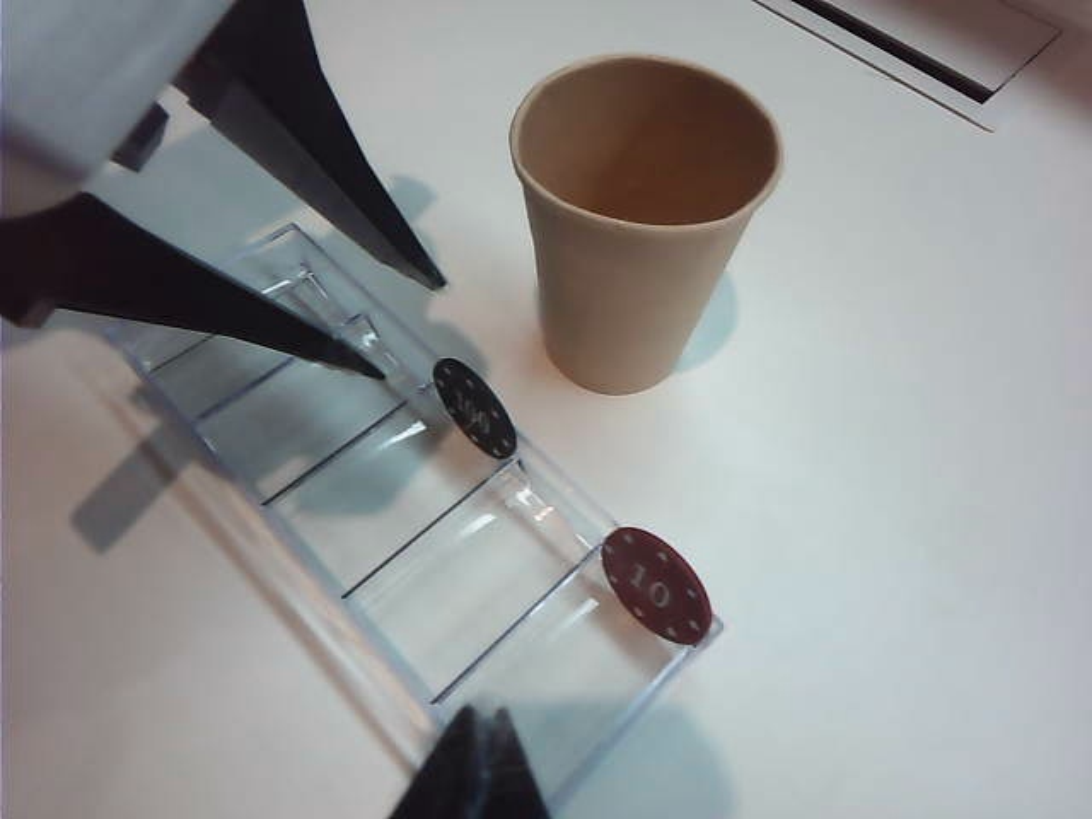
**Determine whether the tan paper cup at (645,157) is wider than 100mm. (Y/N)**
N

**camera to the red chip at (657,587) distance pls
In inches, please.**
8.7in

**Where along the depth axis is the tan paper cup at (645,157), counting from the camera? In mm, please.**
261mm

